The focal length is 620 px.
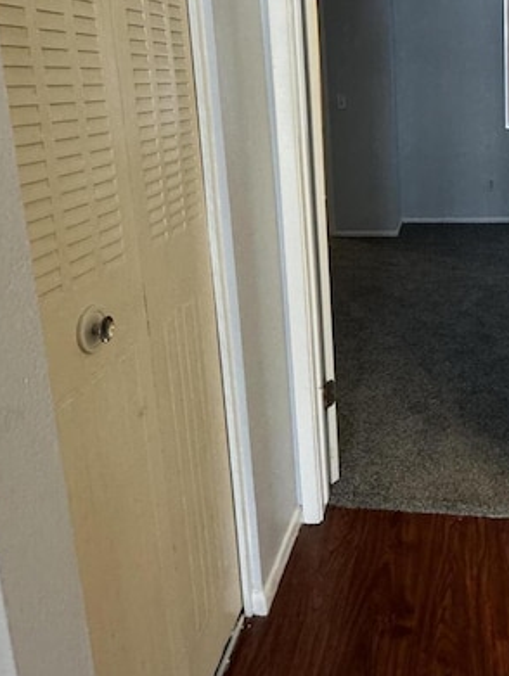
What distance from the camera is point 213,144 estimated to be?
1.32 meters

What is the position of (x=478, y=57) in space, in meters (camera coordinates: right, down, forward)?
(1.82, -2.29, 4.53)

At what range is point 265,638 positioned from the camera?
173cm

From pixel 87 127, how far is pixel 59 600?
24.5 inches

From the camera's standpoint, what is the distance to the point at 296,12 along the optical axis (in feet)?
5.02

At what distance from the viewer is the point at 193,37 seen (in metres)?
1.23

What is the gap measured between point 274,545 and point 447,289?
7.43 feet

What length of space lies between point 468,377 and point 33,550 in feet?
7.17

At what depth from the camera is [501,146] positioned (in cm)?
478

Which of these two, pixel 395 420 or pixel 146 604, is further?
pixel 395 420

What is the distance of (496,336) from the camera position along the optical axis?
9.85 feet

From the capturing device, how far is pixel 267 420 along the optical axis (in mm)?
1764

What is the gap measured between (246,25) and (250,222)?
495mm

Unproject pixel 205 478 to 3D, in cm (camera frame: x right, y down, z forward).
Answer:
(-9, 27, 148)

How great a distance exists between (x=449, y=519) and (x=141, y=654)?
104 cm

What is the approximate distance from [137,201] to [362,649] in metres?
1.19

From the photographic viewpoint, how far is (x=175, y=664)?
4.65 ft

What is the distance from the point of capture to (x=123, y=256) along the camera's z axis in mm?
1098

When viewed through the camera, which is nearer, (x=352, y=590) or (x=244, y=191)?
(x=244, y=191)

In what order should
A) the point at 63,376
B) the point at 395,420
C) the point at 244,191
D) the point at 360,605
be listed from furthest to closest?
the point at 395,420 → the point at 360,605 → the point at 244,191 → the point at 63,376

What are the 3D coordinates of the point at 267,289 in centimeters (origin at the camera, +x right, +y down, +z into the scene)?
(4, -14, 171)

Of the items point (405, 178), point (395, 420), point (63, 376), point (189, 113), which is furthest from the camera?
point (405, 178)

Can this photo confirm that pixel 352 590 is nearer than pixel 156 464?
No
